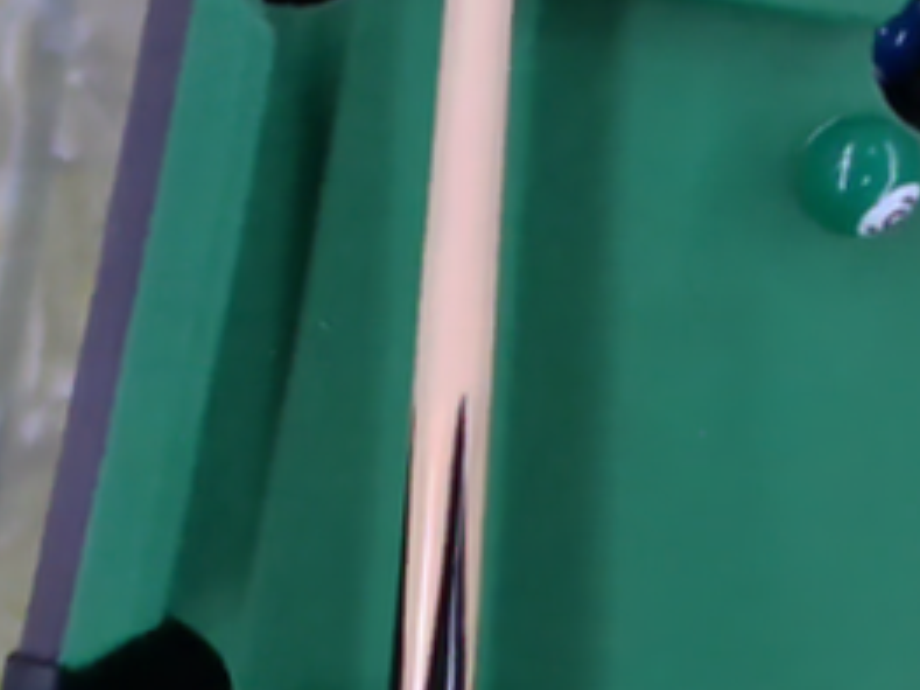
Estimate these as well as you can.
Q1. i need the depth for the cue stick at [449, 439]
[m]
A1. 0.324 meters

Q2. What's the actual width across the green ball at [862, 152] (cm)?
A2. 2.3 centimeters

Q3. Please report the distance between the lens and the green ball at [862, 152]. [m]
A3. 0.332 meters

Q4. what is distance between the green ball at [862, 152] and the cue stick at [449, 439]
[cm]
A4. 10.6 centimeters

